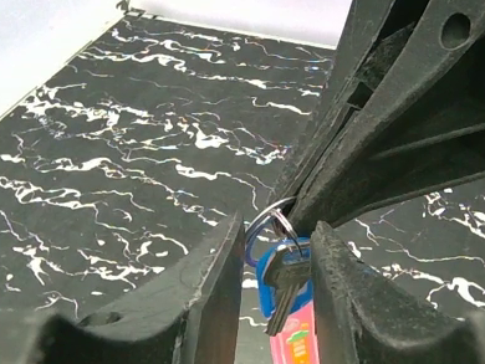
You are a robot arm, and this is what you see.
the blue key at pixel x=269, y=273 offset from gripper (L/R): 0.2cm to the left
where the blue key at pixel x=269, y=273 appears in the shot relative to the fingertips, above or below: below
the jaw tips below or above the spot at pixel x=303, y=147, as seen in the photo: below
